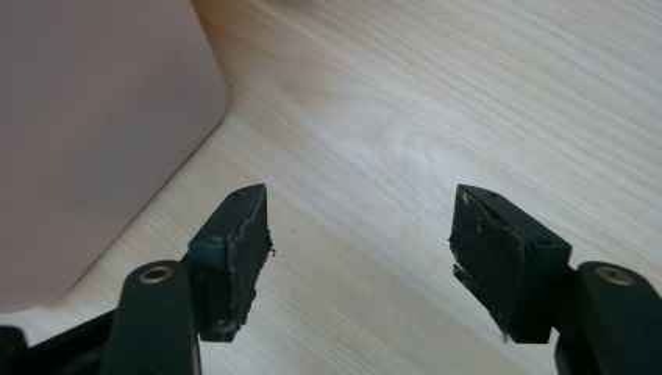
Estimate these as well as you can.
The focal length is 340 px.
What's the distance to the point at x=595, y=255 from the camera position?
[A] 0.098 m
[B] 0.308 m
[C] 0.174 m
[C] 0.174 m

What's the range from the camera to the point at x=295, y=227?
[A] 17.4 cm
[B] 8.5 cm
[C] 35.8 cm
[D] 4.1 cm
[A] 17.4 cm

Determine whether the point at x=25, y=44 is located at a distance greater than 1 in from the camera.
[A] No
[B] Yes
[B] Yes

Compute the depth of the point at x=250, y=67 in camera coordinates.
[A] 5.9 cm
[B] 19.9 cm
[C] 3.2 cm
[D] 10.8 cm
[B] 19.9 cm

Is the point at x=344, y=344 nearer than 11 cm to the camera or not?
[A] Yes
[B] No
[B] No

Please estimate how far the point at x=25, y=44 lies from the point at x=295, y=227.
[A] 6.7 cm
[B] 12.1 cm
[B] 12.1 cm

